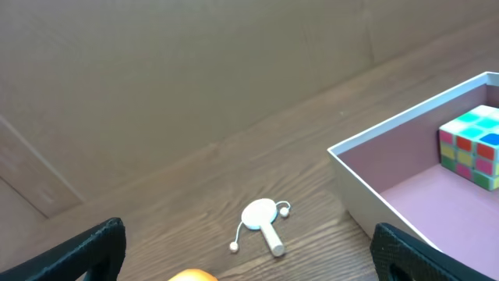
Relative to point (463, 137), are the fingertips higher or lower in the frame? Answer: Lower.
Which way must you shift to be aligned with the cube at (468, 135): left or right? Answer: Right!
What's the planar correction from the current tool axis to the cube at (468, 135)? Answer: Right 8.5 inches / down 1.2 inches.
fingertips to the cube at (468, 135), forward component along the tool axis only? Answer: Approximately 6.1 inches.
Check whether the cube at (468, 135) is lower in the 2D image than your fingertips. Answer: No.
